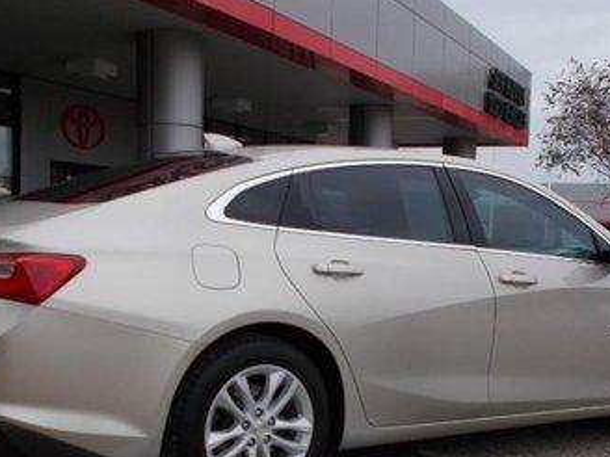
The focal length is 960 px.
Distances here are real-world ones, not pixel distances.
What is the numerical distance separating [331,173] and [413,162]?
0.52 m

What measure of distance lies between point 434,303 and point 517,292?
600mm

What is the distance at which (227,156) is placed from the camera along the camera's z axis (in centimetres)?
456

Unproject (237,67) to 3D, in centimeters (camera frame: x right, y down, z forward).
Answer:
(-103, -244, 1487)

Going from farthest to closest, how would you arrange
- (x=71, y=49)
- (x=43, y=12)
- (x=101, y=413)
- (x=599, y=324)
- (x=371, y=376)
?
1. (x=71, y=49)
2. (x=43, y=12)
3. (x=599, y=324)
4. (x=371, y=376)
5. (x=101, y=413)

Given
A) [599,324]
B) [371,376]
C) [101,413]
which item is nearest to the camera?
[101,413]

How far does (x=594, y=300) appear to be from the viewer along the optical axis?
5.26 meters

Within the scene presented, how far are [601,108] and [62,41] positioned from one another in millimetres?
20219

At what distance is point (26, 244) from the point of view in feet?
11.8

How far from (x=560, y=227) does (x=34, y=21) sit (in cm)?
865

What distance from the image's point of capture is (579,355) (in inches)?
204

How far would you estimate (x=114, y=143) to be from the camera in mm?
18329

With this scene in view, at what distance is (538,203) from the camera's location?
531cm

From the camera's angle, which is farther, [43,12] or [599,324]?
[43,12]

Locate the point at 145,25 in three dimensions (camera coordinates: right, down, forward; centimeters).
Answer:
(-196, -250, 1208)

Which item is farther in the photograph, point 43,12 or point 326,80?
point 326,80

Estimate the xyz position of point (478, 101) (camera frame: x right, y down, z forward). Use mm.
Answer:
(3681, -2682, 20597)

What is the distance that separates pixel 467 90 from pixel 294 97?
4.11 meters

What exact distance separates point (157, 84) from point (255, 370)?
8.84 meters

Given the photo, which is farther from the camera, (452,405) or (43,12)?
(43,12)

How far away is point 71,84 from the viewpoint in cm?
1678

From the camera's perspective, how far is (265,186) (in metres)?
4.28

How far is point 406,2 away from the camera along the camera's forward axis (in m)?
16.5
